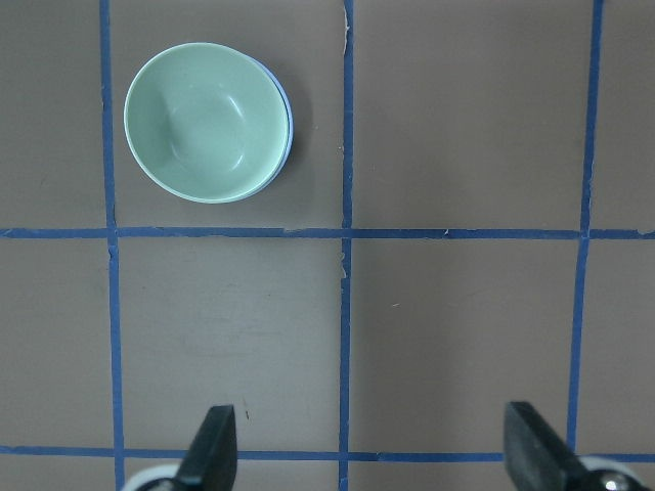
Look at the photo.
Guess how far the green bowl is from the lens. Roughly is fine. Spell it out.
eighteen inches
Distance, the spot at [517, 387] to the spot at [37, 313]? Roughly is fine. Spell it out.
twenty inches
